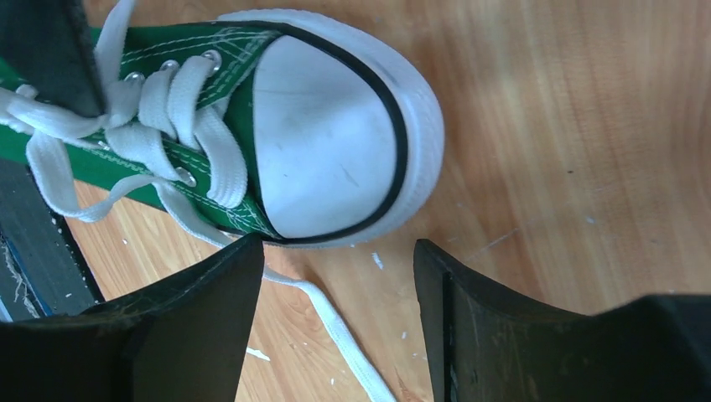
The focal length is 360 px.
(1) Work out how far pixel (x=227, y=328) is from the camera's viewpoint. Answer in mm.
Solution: 105
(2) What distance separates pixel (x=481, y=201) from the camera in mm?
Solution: 138
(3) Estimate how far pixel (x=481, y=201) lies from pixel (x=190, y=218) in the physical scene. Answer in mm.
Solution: 113
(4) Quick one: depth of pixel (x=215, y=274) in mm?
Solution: 103
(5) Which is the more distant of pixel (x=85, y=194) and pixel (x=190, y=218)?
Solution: pixel (x=85, y=194)
